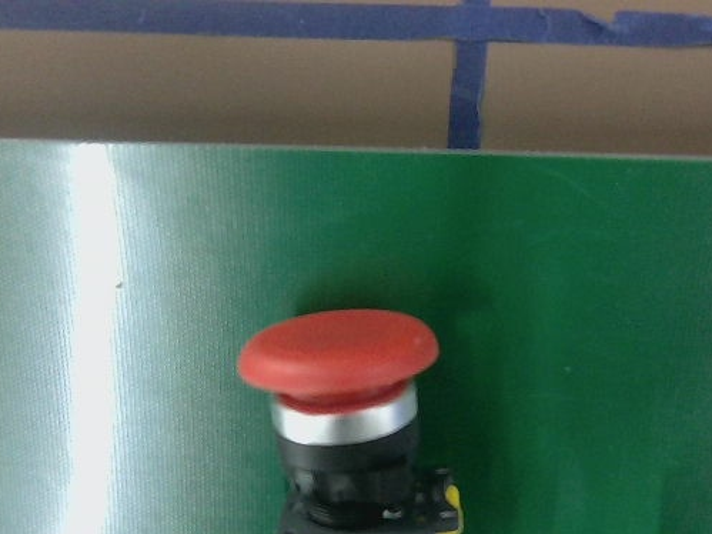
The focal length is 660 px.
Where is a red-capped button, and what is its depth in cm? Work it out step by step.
Pixel: (344, 356)
Endpoints: (238, 360), (436, 353)
Apparent span = √((436 - 238)² + (360 - 353)²) = 198 px
True span ≈ 4.1 cm
Distance from the camera = focal length · true span / apparent span = 660 · 4.1 / 198 = 13.7 cm
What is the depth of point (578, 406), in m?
0.15
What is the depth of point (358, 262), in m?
0.15
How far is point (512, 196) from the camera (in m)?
0.14
